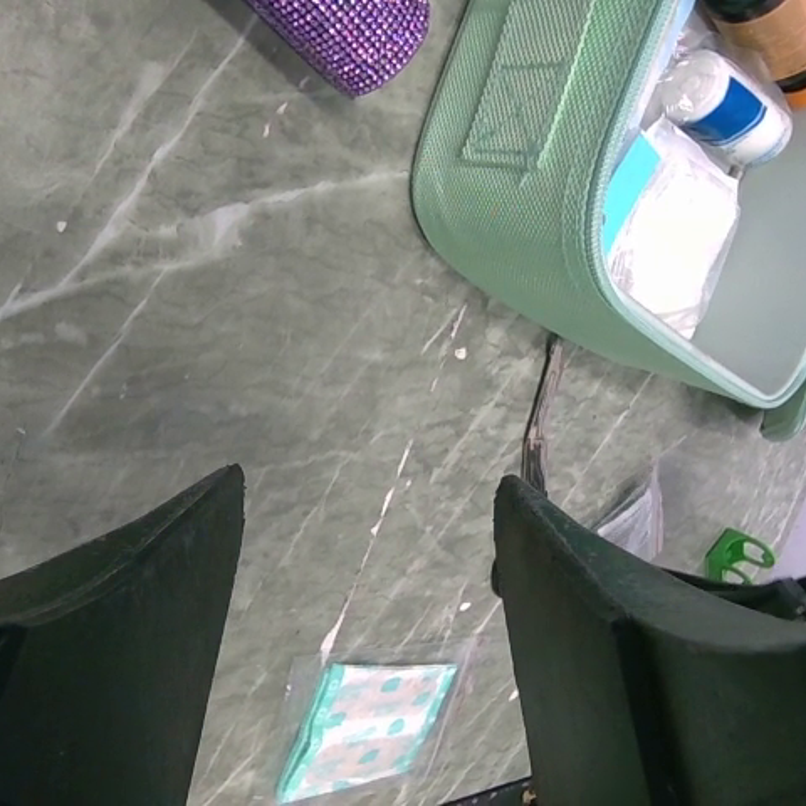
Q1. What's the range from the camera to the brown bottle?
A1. 11.6 inches

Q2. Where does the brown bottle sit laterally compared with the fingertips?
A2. Right by 7.2 inches

